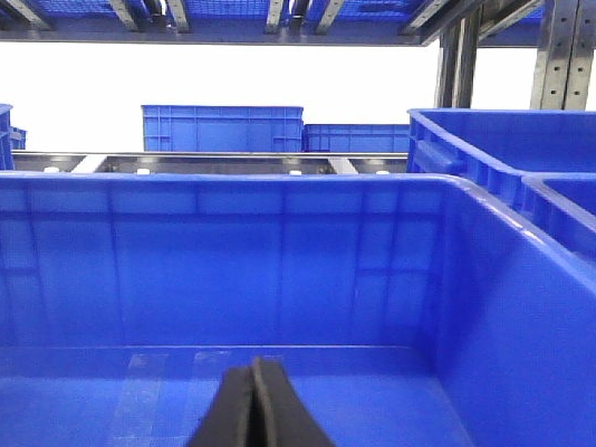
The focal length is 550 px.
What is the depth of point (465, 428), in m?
0.403
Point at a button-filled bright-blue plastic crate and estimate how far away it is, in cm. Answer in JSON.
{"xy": [215, 129], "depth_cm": 143.5}
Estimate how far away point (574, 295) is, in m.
0.280
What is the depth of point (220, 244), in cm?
45.0
